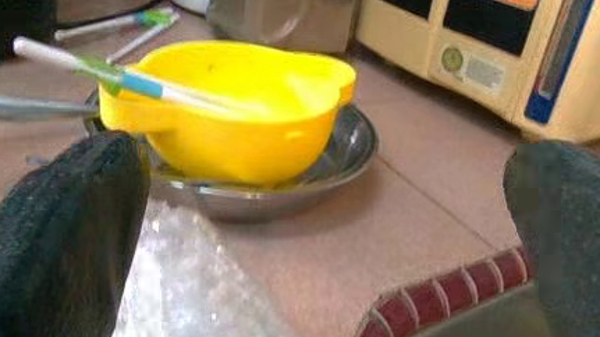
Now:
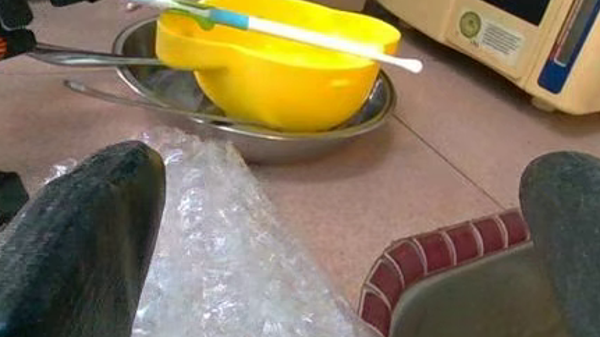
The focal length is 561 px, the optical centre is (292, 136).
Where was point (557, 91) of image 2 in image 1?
[545, 121]
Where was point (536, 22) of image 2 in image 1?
[517, 54]
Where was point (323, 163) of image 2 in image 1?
[306, 214]
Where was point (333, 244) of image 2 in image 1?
[317, 303]
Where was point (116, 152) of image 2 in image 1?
on the gripper
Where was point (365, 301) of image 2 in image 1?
out of view
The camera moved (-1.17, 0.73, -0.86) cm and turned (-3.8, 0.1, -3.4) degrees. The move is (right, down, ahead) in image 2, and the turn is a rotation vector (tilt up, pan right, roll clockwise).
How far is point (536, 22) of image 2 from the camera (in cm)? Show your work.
In image 1: (517, 54)
Lens distortion: small
Corrected for the turn = (517, 54) rotated by (3.8, -0.1, 3.4) degrees = (524, 29)
Shift in x = 524 - 536 = -12 px
Pixels from centre = 524 - 292 = 232 px
Depth = (focal length · move right - pixels from centre · move ahead) / shift = (561 · (-1.17) - 232 · (-0.86)) / (-12) = (-656.37 - (-199.52)) / (-12) = -456.85 / (-12) = 38.1 cm
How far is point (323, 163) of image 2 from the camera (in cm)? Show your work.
In image 1: (306, 214)
Lens distortion: small
Corrected for the turn = (306, 214) rotated by (3.8, -0.1, 3.4) degrees = (301, 177)
Shift in x = 301 - 323 = -22 px
Pixels from centre = 301 - 292 = 9 px
Depth = (focal length · move right - pixels from centre · move ahead) / shift = (561 · (-1.17) - 9 · (-0.86)) / (-22) = (-656.37 - (-7.74)) / (-22) = -648.63 / (-22) = 29.5 cm
